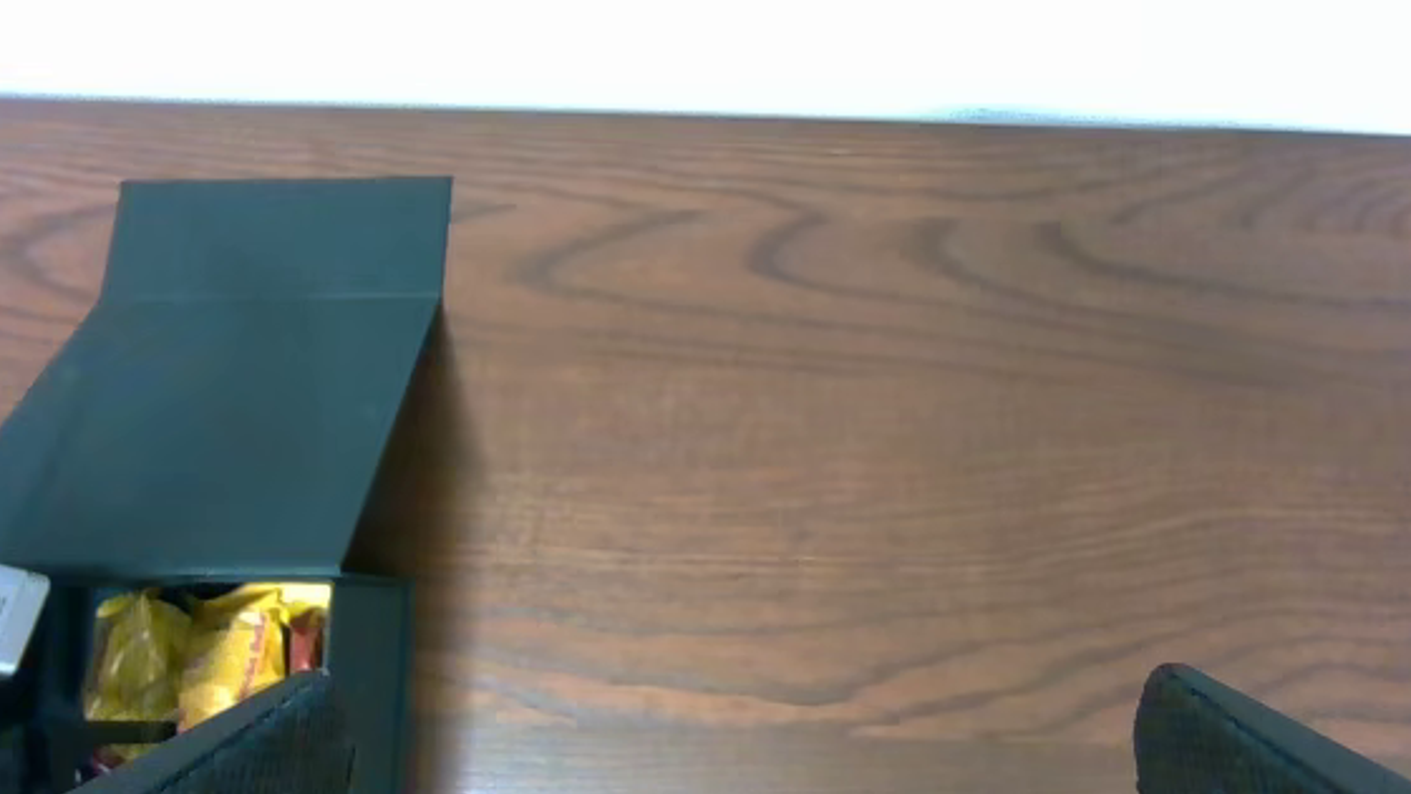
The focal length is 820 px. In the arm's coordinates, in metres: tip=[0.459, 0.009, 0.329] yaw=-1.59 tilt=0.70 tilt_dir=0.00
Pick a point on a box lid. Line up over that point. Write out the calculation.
Box lid: at (180, 457)
Spot straight below the gripper: (743, 678)
Gap right in the image ≈ -0.271 m
Gap up in the image ≈ 0.098 m
Image right, in the arm's axes = (cos(yaw), sin(yaw)) = (cos(-1.59), sin(-1.59)) = (-0.019, -1.000)
Image up, in the arm's axes = (-sin(yaw), cos(yaw)) = (1.000, -0.019)
Move = gap right × image right + gap up × image up = -0.271 × (-0.019, -1.000) + 0.098 × (1.000, -0.019) = (0.103, 0.269) m
Goal = tip + move = (0.459, 0.009) + (0.103, 0.269) = (0.562, 0.278) m
Distance to move = √(0.103² + 0.269²) = 0.288 m
Already lined up (within 0.02 m)? 0.288 ≥ 0.02, so no
